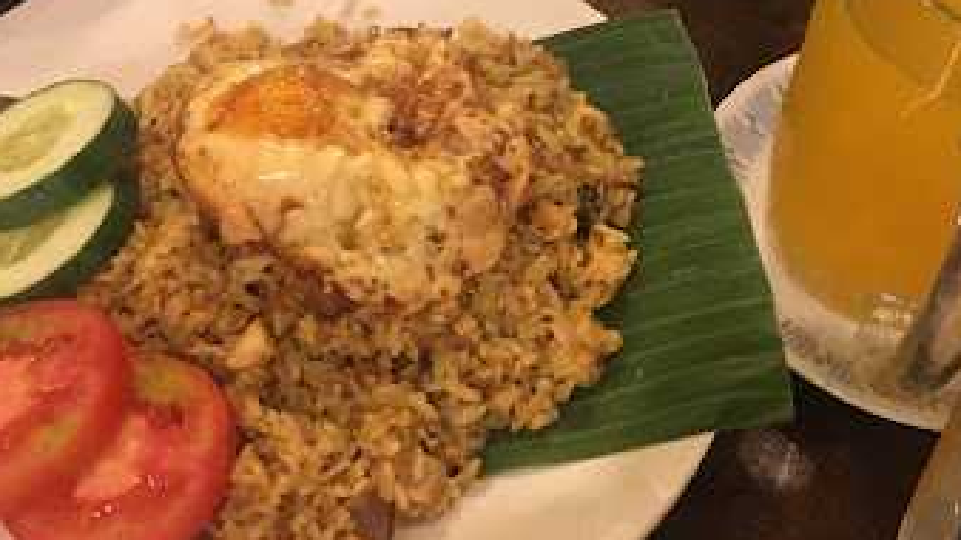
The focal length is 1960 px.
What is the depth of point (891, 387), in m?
0.55
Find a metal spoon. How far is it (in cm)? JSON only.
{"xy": [953, 476], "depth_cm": 51.5}
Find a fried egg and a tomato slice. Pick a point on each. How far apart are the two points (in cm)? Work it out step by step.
Fried egg: at (356, 169), depth ≈ 53.9 cm
Tomato slice: at (15, 407), depth ≈ 50.8 cm
Difference in the image plane ≈ 10.6 cm
Depth difference = 53.9 − 50.8 = 3.1 cm
Straight-line distance = √(difference in the image plane² + depth difference²) = √(10.6² + 3.1²) = 11.0 cm
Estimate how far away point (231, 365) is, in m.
0.54
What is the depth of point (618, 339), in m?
0.56
